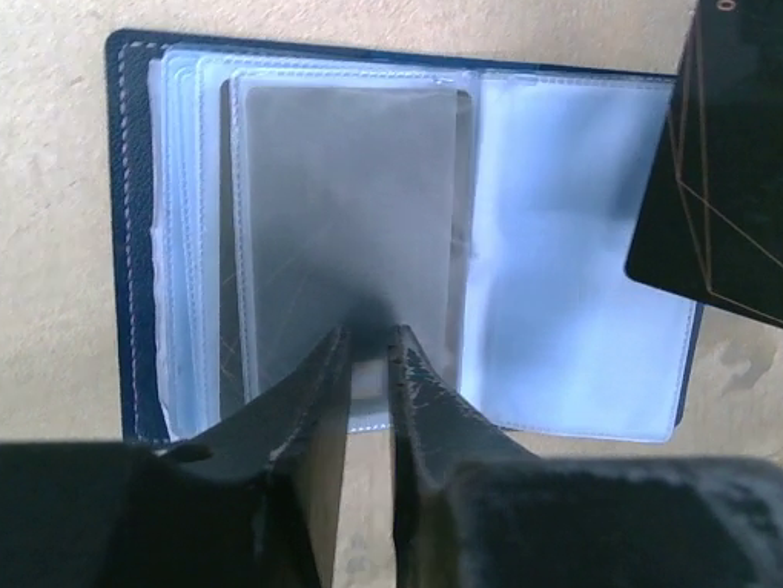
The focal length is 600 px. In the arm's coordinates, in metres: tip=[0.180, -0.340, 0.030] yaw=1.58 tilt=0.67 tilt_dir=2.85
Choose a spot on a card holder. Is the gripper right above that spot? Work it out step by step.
Card holder: pixel (304, 191)
Where the gripper would land: (363, 328)
Error right in the picture: about -0.015 m
Error up in the picture: about 0.036 m
Picture right, in the arm's axes = (cos(yaw), sin(yaw)) = (cos(1.58), sin(1.58)) = (-0.009, 1.000)
Picture up, in the arm's axes = (-sin(yaw), cos(yaw)) = (-1.000, -0.009)
Move = error right * picture right + error up * picture up = -0.015 * (-0.009, 1.000) + 0.036 * (-1.000, -0.009) = (-0.036, -0.015) m
Target = tip + move = (0.180, -0.340) + (-0.036, -0.015) = (0.144, -0.355) m
Length of the move = sqrt((-0.036)^2 + (-0.015)^2) = 0.039 m
Lined up (within 0.02 m)? 0.039 >= 0.02, so no
